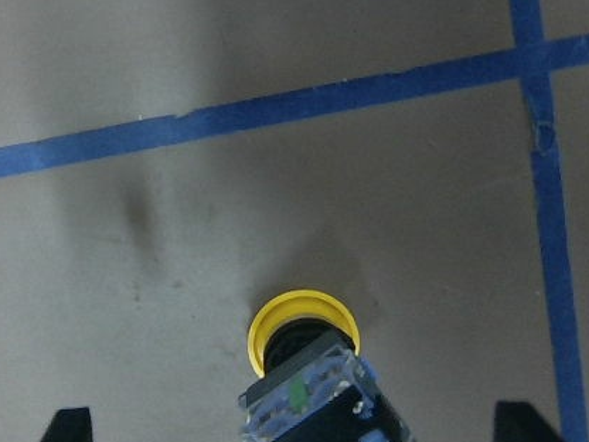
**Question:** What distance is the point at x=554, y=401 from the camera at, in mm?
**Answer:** 252 mm or so.

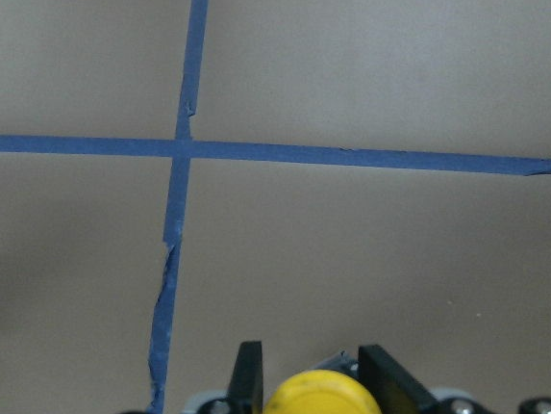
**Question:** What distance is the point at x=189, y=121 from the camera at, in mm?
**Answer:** 247 mm or so.

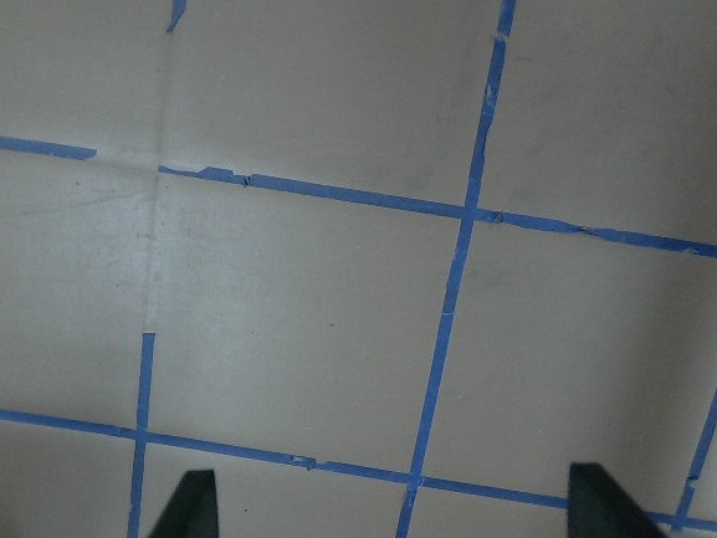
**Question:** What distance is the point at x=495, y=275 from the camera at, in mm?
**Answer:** 473 mm or so.

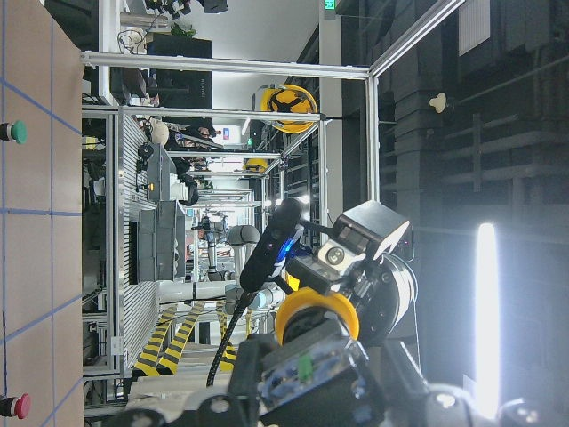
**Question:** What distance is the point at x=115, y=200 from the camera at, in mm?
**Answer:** 1677 mm or so.

